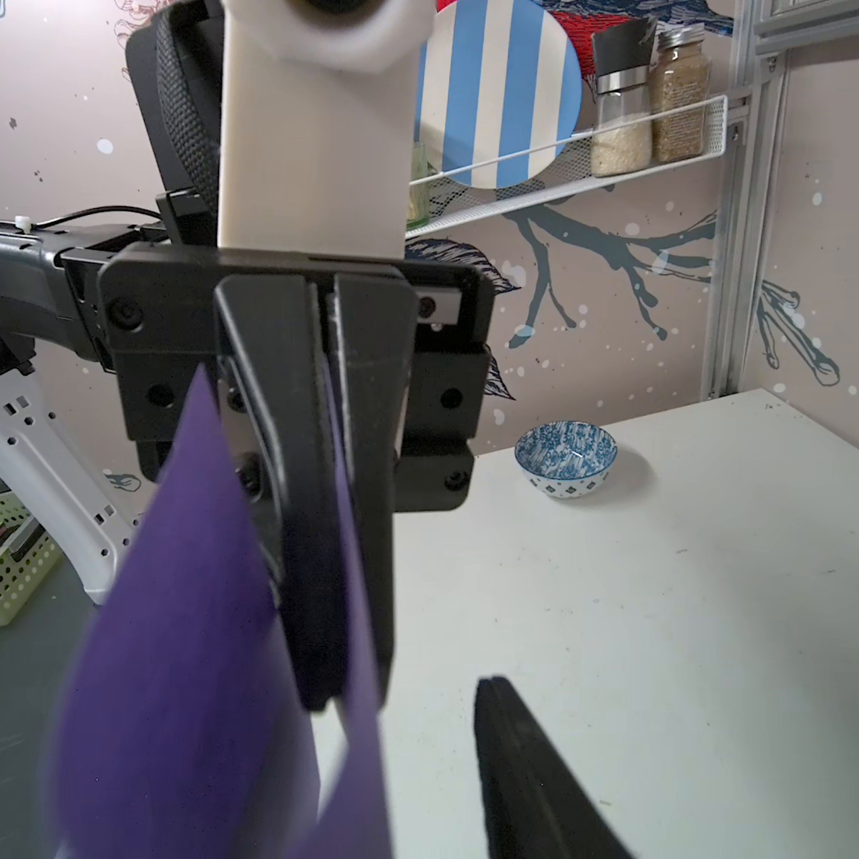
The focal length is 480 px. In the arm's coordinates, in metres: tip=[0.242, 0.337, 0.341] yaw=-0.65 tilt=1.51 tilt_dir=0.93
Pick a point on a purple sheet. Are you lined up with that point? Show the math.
Purple sheet: at (183, 771)
Spot straight below the gripper: (382, 700)
Offset right in the image ≈ -0.014 m
Offset up in the image ≈ -0.032 m
Image right, in the arm's axes = (cos(yaw), sin(yaw)) = (cos(-0.65), sin(-0.65)) = (0.796, -0.605)
Image up, in the arm's axes = (-sin(yaw), cos(yaw)) = (0.605, 0.796)
Move = offset right * image right + offset up * image up = -0.014 * (0.796, -0.605) + (-0.032) * (0.605, 0.796) = (-0.031, -0.017) m
New position = tip + move = (0.242, 0.337) + (-0.031, -0.017) = (0.211, 0.320) m
Distance to move = sqrt((-0.031)^2 + (-0.017)^2) = 0.035 m
Lined up (within 0.02 m)? 0.035 >= 0.02, so no
